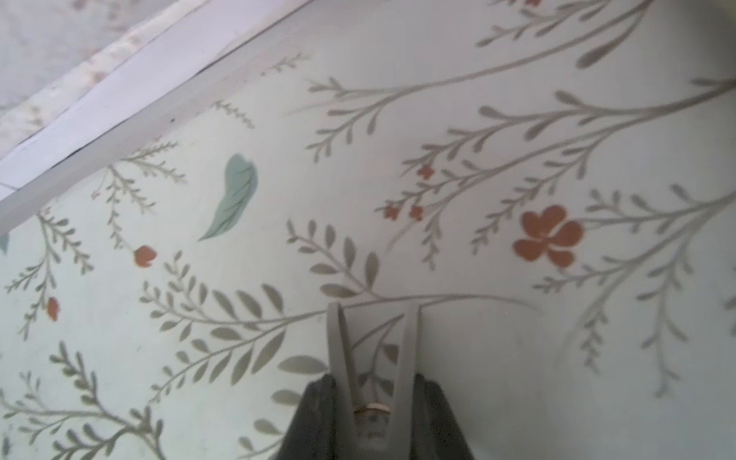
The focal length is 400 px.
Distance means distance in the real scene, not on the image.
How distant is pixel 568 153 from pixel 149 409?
5.59 inches

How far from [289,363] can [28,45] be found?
5.42 inches

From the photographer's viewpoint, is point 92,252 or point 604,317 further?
point 92,252

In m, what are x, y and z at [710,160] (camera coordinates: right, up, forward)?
(0.078, 0.015, 0.088)

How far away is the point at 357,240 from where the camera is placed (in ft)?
0.368

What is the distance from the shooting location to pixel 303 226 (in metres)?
0.117

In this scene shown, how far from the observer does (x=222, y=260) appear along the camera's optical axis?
0.126 metres

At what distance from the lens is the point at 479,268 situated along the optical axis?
0.335 ft

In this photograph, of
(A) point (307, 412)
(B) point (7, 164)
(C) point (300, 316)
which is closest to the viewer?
(A) point (307, 412)

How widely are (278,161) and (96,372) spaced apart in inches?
3.61

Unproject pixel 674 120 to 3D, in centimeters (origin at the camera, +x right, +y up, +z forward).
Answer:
(7.2, 2.4, 9.0)

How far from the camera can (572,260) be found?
96 mm

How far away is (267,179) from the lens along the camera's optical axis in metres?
0.122

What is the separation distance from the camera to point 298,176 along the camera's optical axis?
118mm

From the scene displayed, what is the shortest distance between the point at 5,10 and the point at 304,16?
95mm

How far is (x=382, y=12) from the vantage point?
0.112 meters

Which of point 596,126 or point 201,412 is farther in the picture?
point 201,412

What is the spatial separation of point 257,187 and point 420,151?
0.170 ft

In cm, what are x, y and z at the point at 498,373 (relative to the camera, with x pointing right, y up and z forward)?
(3.2, -3.2, 10.0)

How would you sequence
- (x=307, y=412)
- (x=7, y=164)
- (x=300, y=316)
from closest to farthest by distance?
(x=307, y=412) < (x=300, y=316) < (x=7, y=164)

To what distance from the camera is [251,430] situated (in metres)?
0.121

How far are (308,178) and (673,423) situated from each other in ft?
0.338

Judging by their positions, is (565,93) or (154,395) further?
(154,395)
